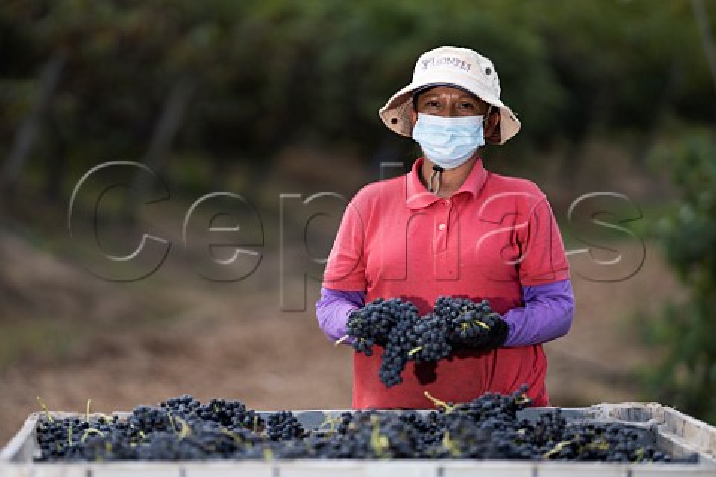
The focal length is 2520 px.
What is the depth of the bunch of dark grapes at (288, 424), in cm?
660.4
